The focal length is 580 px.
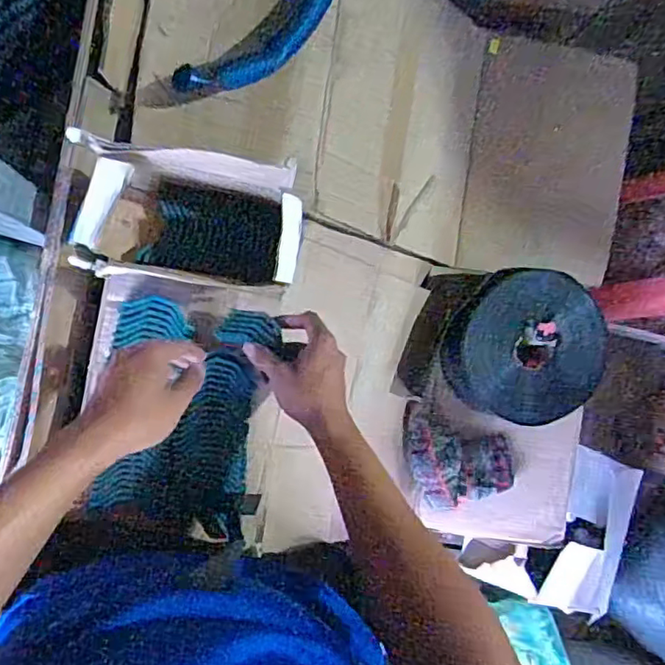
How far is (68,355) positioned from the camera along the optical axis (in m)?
0.64

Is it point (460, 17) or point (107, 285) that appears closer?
point (107, 285)

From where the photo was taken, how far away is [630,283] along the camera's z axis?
4.102 feet

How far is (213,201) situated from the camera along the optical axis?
595mm

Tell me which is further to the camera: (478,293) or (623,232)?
(623,232)

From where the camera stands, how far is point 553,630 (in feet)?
4.11

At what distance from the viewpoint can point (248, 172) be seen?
20.46 inches

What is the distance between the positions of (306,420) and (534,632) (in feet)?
3.41

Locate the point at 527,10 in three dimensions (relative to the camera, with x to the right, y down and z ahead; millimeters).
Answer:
(297, -493, 936)

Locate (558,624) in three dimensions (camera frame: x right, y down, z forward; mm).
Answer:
(486, 630, 1251)

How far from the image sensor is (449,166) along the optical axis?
90.1 cm

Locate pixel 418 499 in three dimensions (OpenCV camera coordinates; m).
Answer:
(0.129, 0.252, 0.874)

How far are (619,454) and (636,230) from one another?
0.56m

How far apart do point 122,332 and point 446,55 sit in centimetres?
62.7

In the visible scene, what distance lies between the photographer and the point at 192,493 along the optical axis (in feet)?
2.03

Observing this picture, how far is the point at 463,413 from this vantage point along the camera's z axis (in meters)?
0.87

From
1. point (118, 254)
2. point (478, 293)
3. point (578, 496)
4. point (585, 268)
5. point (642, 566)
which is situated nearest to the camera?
point (118, 254)

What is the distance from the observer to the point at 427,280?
0.89 meters

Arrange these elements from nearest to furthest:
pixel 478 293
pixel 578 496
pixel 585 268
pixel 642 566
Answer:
pixel 478 293 < pixel 585 268 < pixel 578 496 < pixel 642 566

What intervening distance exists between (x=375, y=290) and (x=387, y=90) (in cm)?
26.1

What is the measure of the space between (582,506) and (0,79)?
1.22 metres

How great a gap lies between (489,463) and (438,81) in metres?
0.58

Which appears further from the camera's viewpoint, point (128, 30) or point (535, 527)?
point (535, 527)
